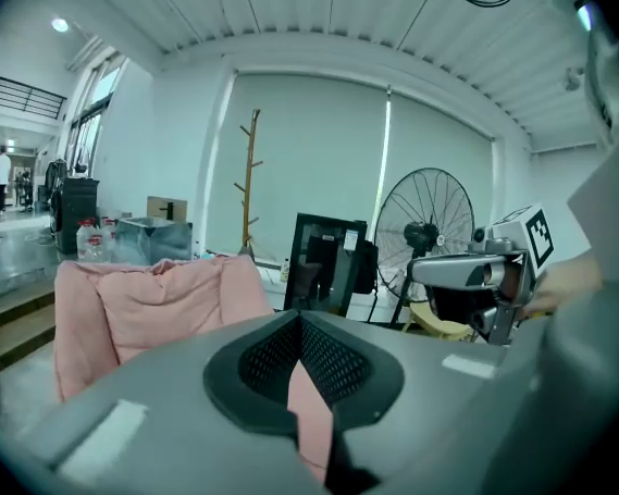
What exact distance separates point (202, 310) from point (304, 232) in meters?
0.572

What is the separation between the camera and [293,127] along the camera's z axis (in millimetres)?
1325

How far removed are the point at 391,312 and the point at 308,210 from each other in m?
1.310

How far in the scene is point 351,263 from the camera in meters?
0.878

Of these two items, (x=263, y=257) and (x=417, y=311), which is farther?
(x=263, y=257)

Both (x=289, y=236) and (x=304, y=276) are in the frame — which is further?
(x=289, y=236)

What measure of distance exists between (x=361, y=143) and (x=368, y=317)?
170.2 centimetres

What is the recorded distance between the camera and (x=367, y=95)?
1254mm

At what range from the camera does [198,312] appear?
42.3cm

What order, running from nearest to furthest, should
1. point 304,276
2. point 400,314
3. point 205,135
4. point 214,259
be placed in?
1. point 214,259
2. point 304,276
3. point 205,135
4. point 400,314

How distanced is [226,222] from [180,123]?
3.918 feet

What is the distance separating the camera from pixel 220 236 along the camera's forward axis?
1.544m

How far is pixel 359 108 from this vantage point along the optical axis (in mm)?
1290

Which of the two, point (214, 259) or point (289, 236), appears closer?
point (214, 259)

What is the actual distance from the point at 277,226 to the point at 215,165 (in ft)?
3.013

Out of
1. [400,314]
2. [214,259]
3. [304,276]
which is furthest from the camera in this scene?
[400,314]

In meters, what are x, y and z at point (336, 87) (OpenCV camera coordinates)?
(0.315, -1.625, 1.230)

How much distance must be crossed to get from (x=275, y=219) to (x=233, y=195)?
0.497m

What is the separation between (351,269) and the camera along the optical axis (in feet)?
2.902

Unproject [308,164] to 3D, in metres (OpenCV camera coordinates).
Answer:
(-0.002, -0.771, 1.411)

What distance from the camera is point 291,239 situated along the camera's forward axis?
5.138 feet

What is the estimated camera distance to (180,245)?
3.888 ft

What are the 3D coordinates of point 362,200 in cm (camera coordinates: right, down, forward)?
(51.9, -44.6, 151.0)
